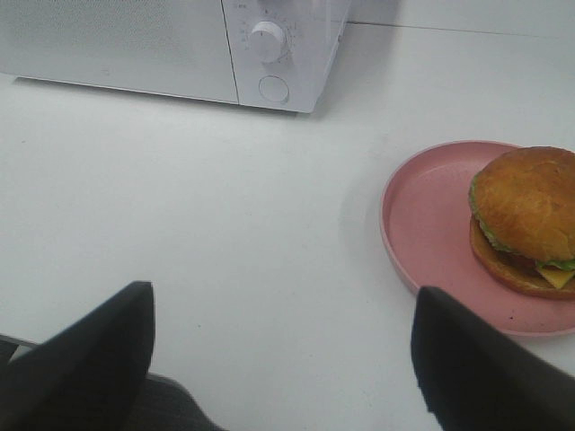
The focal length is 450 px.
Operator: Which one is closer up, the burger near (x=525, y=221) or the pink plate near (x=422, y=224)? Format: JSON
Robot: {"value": "burger"}
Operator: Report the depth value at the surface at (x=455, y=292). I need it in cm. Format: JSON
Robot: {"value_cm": 37.9}
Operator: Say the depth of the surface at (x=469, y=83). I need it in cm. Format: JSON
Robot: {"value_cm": 57.1}
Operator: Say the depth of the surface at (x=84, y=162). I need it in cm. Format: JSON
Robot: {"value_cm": 51.7}
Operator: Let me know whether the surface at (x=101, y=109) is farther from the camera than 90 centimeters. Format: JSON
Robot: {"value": false}
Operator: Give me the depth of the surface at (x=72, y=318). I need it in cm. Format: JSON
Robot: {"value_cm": 39.1}
